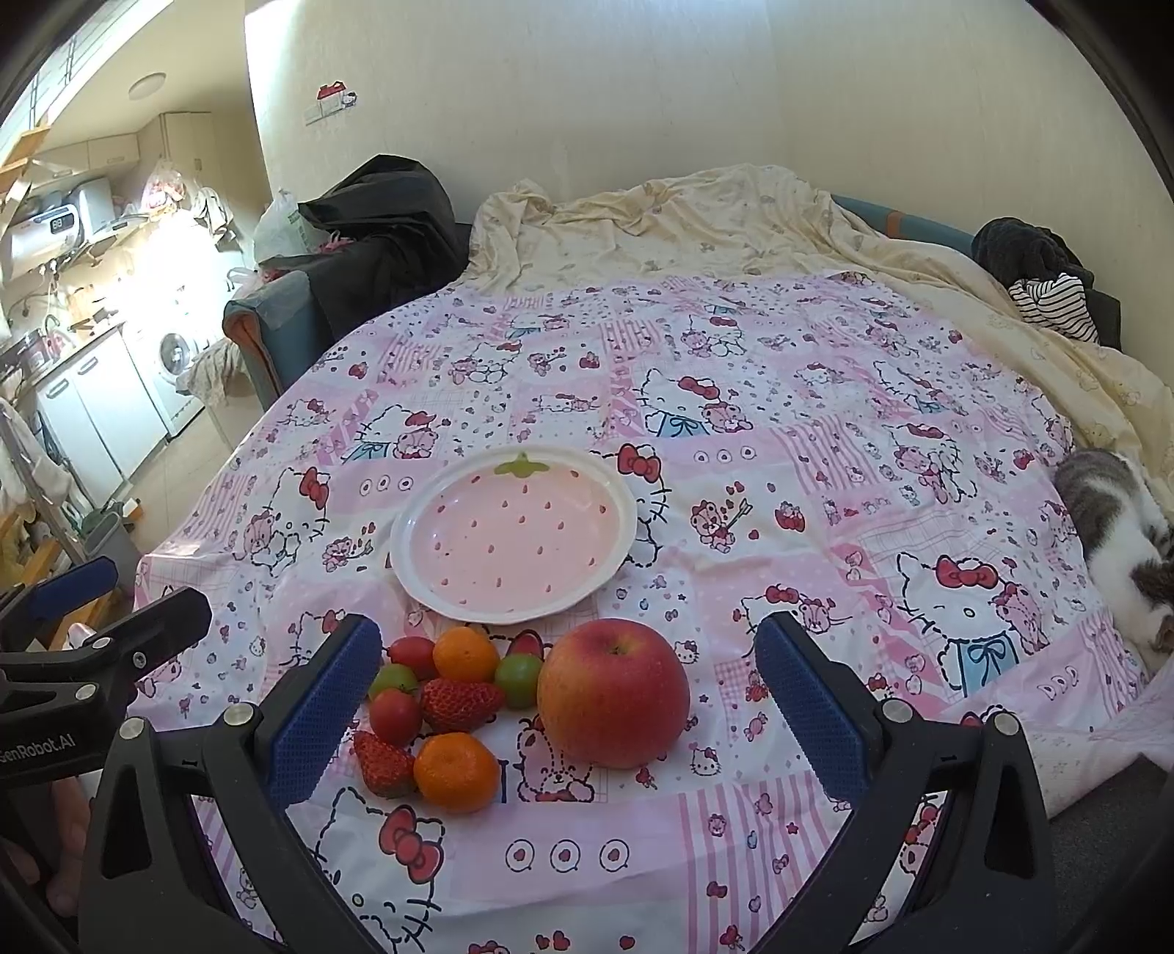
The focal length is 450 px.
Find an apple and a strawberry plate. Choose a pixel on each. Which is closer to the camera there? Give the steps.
Apple: pixel (614, 694), depth ≈ 19.5 cm
Strawberry plate: pixel (625, 528), depth ≈ 34.8 cm
Comparison: 19.5 < 34.8
Closer: apple
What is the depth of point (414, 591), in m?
0.31
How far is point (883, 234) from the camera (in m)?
0.87
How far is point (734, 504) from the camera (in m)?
0.36
